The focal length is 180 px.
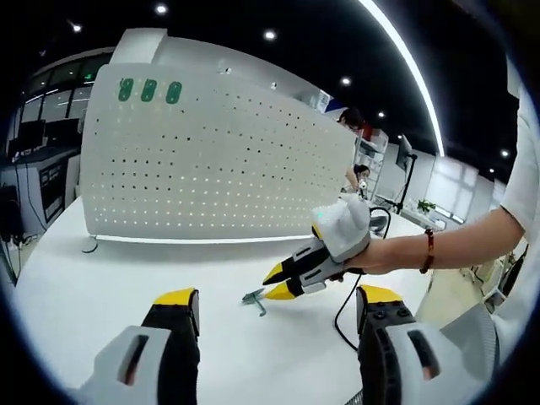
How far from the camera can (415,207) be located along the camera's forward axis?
9.399 ft

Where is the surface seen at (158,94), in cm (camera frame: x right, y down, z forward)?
(-21.1, -20.5, 22.4)

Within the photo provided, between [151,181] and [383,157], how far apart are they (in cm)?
526.6

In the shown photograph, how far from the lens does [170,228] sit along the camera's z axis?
13.39 inches

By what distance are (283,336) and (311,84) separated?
151.53 inches

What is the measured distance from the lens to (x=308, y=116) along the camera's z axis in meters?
0.399

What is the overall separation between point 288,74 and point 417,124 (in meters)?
3.298

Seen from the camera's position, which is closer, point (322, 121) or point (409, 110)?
point (322, 121)

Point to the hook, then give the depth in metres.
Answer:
[254, 298], 0.274 metres

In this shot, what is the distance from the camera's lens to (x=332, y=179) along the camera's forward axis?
528 mm

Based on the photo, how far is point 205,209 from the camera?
36.8 centimetres

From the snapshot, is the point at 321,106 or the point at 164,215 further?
the point at 321,106

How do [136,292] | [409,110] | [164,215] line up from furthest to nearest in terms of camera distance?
1. [409,110]
2. [164,215]
3. [136,292]

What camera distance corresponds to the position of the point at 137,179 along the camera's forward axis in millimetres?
266

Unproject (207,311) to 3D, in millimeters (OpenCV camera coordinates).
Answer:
(-103, 161, 225)

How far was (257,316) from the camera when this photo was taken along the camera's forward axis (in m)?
0.243

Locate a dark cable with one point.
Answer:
[343,305]

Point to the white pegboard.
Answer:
(220, 168)

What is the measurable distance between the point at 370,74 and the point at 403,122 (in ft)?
6.251

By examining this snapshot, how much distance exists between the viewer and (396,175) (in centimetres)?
436.0
